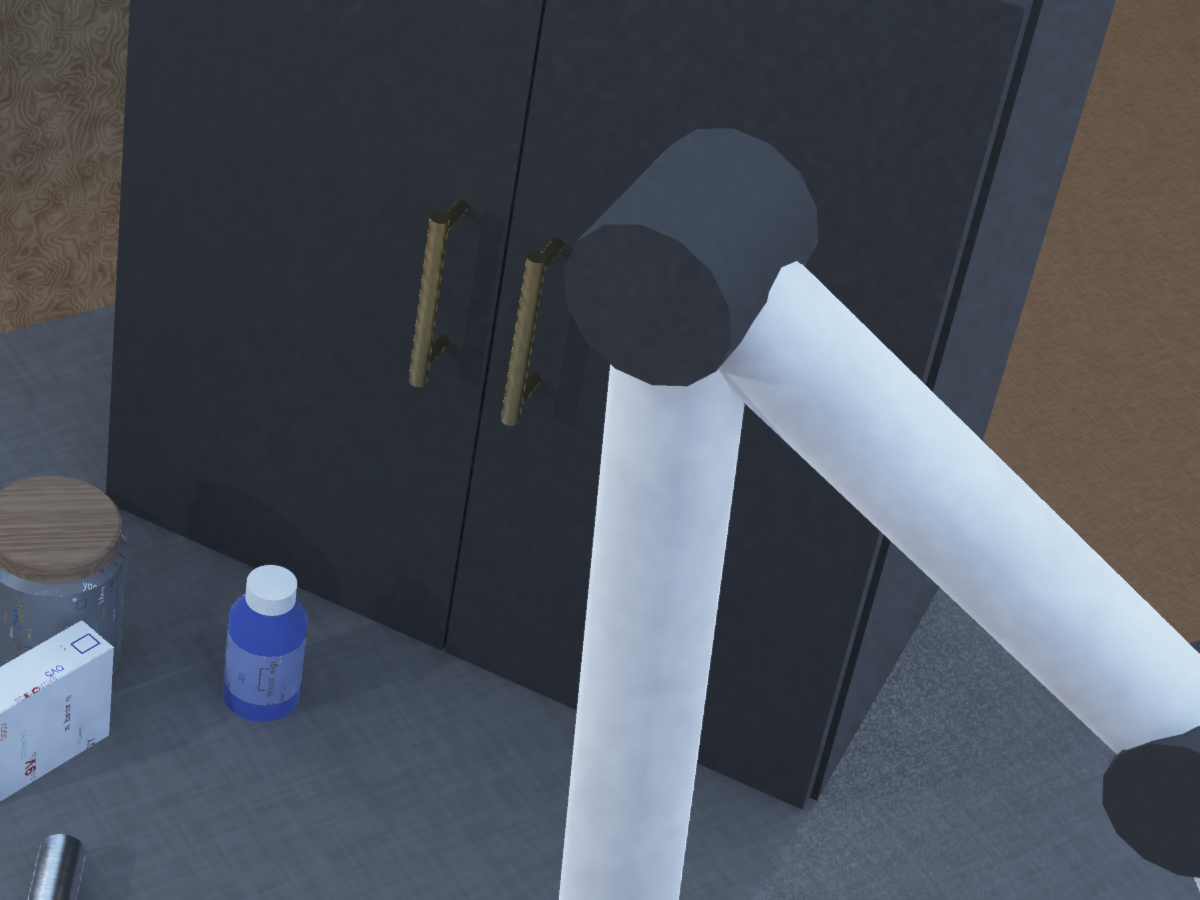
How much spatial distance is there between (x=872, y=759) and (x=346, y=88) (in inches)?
21.63

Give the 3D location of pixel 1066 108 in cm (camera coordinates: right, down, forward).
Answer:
(26.3, -19.2, 172.7)

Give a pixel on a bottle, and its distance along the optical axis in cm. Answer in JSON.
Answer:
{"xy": [265, 647], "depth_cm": 183.3}

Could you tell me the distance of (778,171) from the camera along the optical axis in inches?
43.86

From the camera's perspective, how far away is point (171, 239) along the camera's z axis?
1.834 m

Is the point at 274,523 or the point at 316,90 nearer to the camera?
the point at 316,90

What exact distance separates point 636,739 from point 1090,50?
65.0 centimetres

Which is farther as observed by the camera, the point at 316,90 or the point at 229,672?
the point at 229,672

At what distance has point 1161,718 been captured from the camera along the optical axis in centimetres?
119.6

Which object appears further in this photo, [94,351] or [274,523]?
[94,351]

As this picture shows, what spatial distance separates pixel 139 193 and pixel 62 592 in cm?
24.1

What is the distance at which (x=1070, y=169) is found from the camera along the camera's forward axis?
3.770 metres

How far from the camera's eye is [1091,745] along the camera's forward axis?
196.3 cm

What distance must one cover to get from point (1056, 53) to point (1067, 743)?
1.744 ft

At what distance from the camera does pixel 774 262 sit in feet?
3.612

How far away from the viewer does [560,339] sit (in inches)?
68.77

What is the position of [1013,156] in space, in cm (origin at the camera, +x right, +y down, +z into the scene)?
(21.8, -15.4, 161.2)

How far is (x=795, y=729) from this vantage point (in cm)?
184.5
